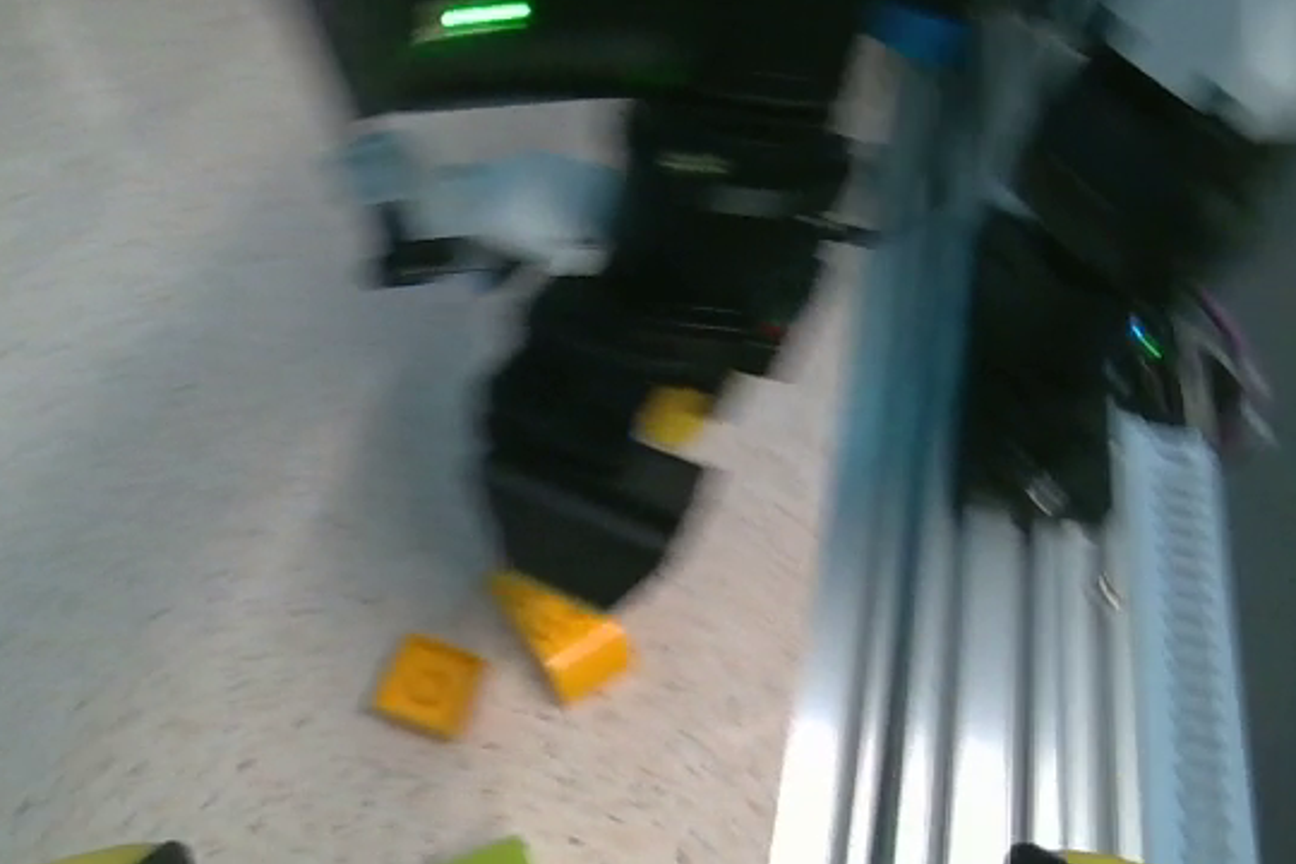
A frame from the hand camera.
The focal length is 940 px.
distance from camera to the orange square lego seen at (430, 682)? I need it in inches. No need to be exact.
about 13 inches
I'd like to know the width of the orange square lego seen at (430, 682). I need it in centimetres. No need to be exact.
about 3 centimetres
